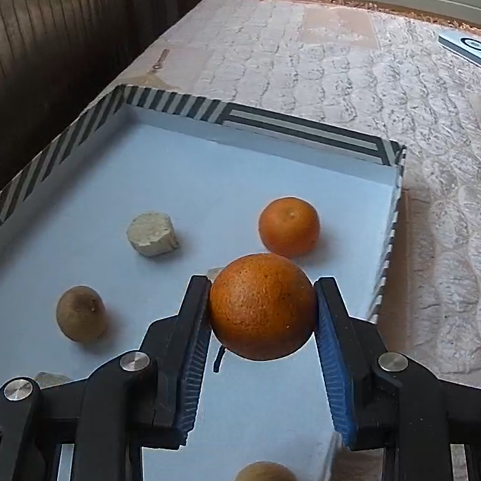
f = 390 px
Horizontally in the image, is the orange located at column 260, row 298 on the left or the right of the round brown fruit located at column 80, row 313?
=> right
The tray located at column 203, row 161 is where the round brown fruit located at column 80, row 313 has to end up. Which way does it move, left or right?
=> right
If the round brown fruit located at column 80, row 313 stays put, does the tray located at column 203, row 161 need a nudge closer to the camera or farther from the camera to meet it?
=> closer
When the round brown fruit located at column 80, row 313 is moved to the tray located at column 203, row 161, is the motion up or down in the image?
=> up
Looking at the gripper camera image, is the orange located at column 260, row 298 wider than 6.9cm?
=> nope
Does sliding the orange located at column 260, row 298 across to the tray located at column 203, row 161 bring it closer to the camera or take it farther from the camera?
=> farther
